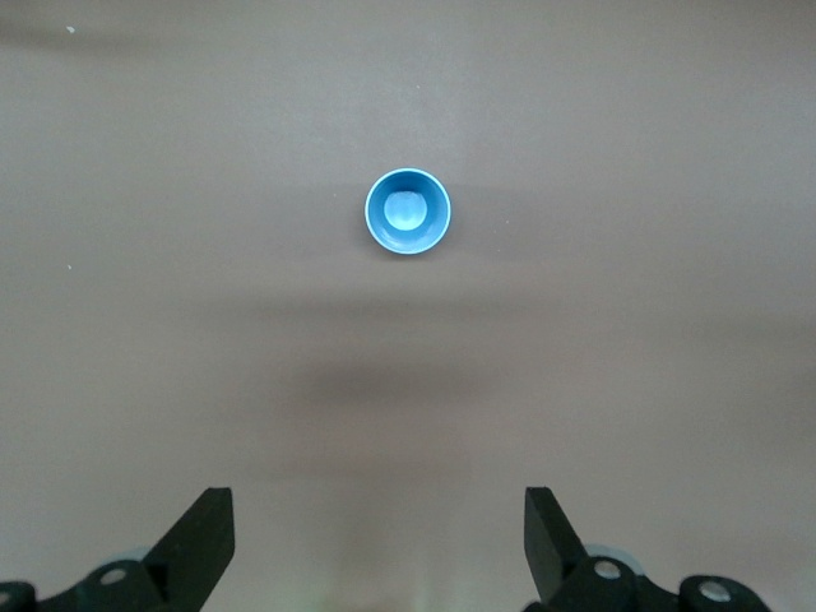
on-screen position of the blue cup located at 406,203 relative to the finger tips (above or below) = above
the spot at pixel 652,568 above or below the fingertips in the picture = below
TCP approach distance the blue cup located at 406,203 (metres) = 0.41
